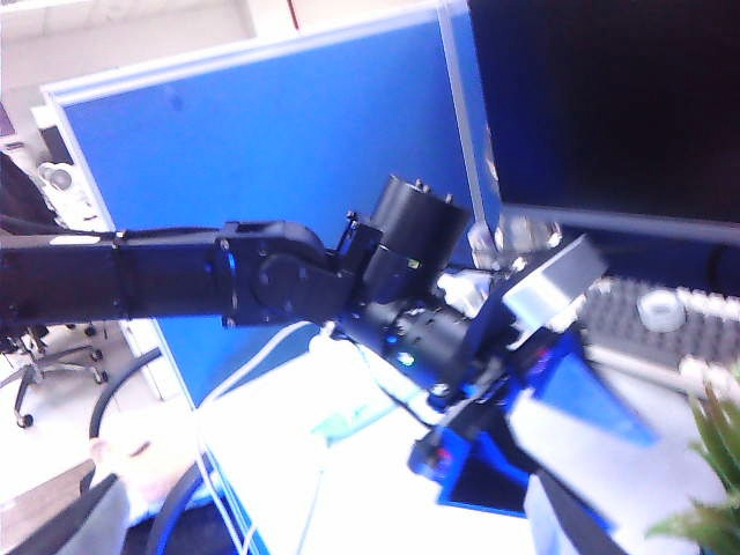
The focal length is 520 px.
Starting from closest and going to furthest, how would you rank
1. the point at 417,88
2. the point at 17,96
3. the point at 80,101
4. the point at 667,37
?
1. the point at 667,37
2. the point at 80,101
3. the point at 417,88
4. the point at 17,96

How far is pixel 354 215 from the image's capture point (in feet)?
1.173

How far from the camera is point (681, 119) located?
1.610 ft

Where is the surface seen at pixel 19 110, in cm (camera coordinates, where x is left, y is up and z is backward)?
(267.6, 123.8, -393.9)

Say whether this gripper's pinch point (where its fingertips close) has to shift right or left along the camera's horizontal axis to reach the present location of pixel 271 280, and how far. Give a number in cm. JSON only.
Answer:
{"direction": "left", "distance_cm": 5.6}

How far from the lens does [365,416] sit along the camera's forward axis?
2.144 ft

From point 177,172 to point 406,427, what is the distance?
0.452 m

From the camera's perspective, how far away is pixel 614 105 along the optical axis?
21.11 inches

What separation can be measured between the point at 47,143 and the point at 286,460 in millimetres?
4136

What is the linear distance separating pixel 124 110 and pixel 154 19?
14.313 ft

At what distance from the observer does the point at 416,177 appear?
93.8 centimetres

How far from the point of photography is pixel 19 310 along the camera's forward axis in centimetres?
31.9

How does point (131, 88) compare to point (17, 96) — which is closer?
point (131, 88)

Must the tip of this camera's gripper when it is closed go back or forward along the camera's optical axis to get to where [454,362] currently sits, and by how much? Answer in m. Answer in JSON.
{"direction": "forward", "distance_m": 0.216}

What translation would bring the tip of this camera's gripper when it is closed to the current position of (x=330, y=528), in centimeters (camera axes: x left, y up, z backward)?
(3.7, -21.3, -42.7)

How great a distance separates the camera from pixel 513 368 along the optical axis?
0.332 metres

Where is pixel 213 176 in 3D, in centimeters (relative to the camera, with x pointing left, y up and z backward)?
(22.9, 14.0, -74.0)

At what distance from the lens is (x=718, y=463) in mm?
243

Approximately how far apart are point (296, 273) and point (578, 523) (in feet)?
0.847

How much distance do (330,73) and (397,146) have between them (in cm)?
16.7

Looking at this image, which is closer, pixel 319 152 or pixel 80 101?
pixel 80 101

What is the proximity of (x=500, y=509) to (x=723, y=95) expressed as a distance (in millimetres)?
403

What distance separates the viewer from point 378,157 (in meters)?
0.884

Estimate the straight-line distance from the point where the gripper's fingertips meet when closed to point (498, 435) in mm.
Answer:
200

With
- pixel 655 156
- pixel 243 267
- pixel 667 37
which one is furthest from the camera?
pixel 655 156

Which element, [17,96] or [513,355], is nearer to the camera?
[513,355]

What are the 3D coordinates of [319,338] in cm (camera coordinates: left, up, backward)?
(9.1, -9.9, -83.6)
